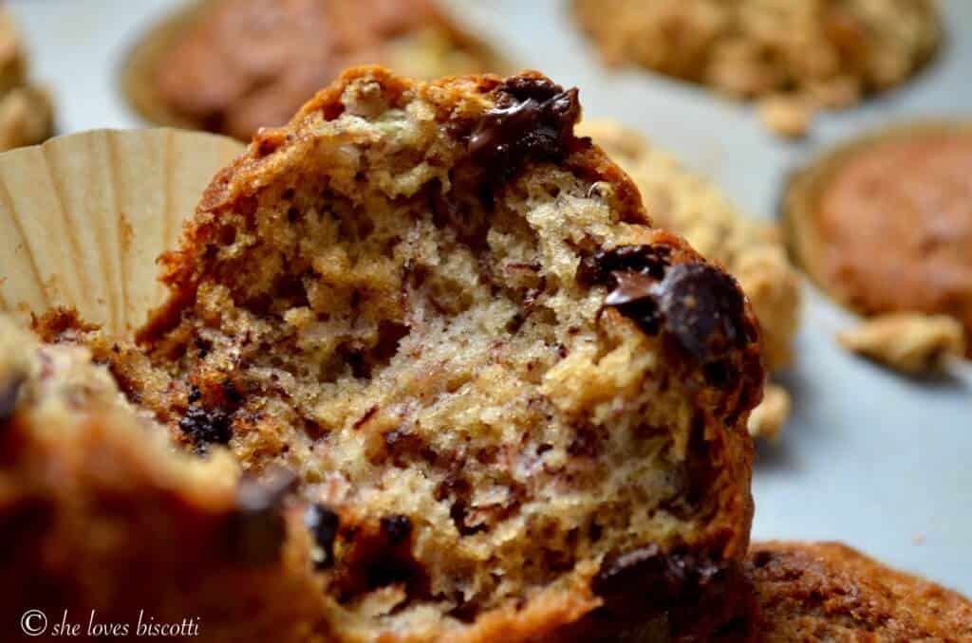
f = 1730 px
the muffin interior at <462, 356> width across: 2.4 inches
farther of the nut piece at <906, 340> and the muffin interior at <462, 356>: The nut piece
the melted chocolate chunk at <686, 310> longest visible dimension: 0.5 inches
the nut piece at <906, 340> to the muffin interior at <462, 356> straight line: 4.4 inches
